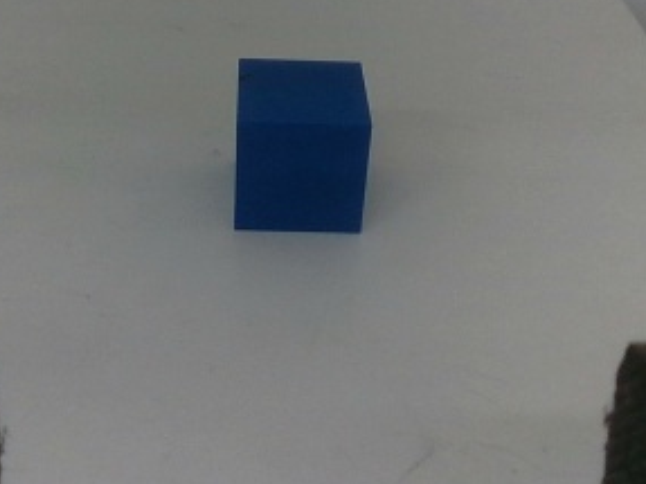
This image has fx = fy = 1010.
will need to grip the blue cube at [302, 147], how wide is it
5.0 cm

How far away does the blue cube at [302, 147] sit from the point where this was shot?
38.0 cm

